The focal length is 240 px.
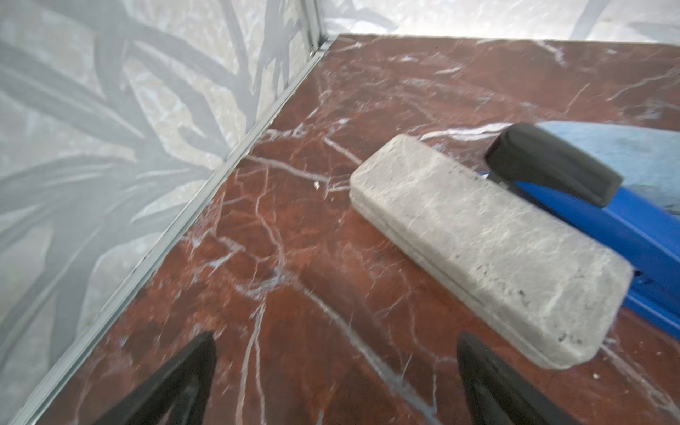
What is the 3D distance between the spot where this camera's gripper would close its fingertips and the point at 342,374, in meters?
0.068

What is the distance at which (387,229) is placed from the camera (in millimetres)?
180

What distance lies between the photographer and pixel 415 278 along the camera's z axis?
0.562 ft

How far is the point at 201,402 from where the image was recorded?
8.6 centimetres

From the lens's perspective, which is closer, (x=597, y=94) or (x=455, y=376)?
(x=455, y=376)

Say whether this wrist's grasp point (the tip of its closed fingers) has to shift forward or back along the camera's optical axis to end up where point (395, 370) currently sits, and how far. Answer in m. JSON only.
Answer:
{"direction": "forward", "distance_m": 0.050}

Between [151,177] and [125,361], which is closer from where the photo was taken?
[125,361]

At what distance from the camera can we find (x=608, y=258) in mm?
128

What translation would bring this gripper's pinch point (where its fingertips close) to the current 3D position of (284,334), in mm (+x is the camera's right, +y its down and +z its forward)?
(-37, 28, 70)

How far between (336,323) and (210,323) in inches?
3.70

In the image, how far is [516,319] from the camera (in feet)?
0.404

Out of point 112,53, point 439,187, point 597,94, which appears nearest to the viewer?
point 439,187

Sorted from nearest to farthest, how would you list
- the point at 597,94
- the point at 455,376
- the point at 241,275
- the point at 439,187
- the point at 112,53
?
the point at 455,376 < the point at 439,187 < the point at 241,275 < the point at 112,53 < the point at 597,94

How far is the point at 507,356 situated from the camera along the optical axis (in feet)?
0.460

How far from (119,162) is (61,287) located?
11.9 cm

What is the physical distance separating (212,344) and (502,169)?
0.612ft

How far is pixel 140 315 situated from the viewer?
0.612 ft

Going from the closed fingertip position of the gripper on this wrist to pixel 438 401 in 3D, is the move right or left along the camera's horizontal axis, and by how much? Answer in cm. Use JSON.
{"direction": "right", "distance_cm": 5.7}

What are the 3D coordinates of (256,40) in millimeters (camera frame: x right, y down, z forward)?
(-120, -233, 348)

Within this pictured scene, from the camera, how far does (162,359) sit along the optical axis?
16.7 cm

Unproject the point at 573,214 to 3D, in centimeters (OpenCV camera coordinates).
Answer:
(13.9, 0.1, 14.1)

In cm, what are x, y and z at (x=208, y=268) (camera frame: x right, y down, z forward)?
(-10.9, 4.4, 20.0)

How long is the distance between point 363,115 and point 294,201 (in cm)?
13.0

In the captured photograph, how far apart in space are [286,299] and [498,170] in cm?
17.0

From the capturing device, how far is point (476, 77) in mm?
285

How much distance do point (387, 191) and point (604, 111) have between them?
241 mm
